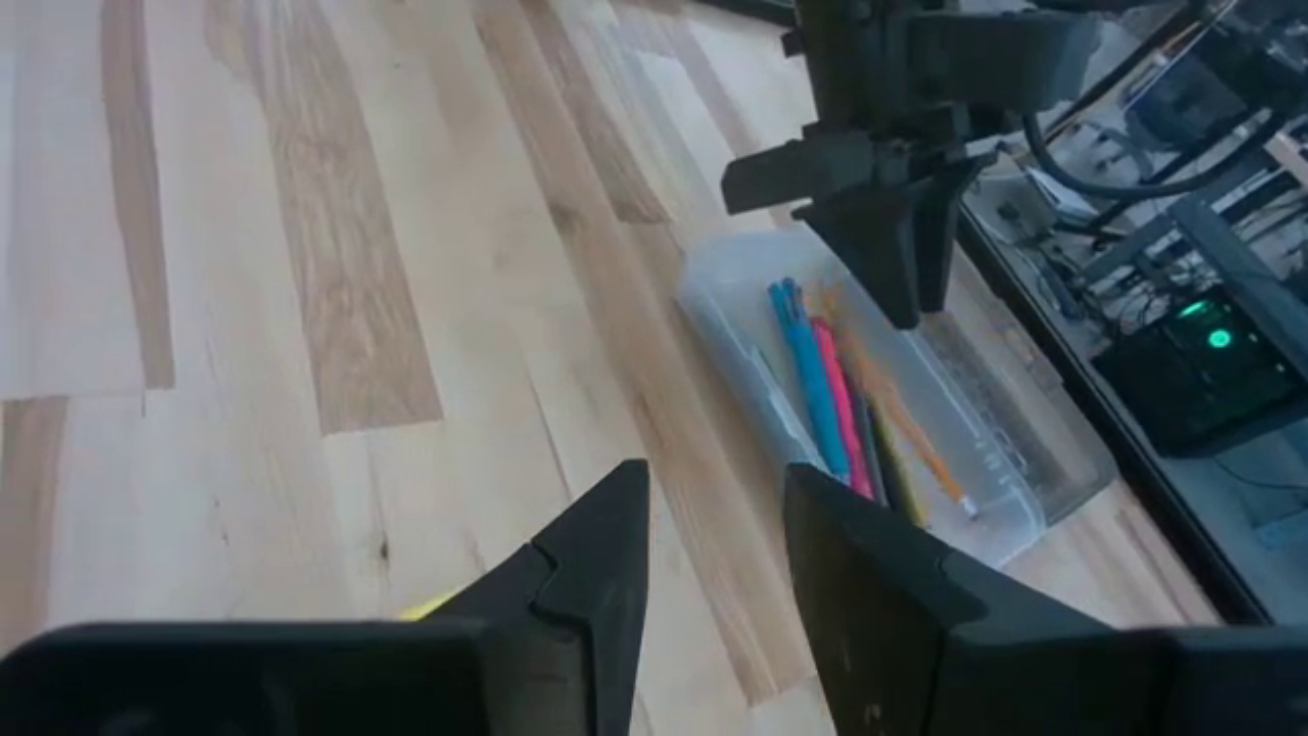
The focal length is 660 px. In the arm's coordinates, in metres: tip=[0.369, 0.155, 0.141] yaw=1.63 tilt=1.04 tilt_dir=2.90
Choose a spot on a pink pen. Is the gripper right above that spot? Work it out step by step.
Pink pen: pixel (824, 334)
Where the gripper would land: (475, 664)
Offset right in the image: about 0.175 m
Offset up in the image: about 0.200 m
Image right, in the arm's axes = (cos(yaw), sin(yaw)) = (cos(1.63), sin(1.63)) = (-0.059, 0.998)
Image up, in the arm's axes = (-sin(yaw), cos(yaw)) = (-0.998, -0.059)
Move = offset right * image right + offset up * image up = 0.175 * (-0.059, 0.998) + 0.200 * (-0.998, -0.059) = (-0.210, 0.163) m
New position = tip + move = (0.369, 0.155) + (-0.210, 0.163) = (0.159, 0.318) m
Distance to move = sqrt((-0.210)^2 + 0.163^2) = 0.266 m
Lined up (within 0.02 m)? 0.266 >= 0.02, so no
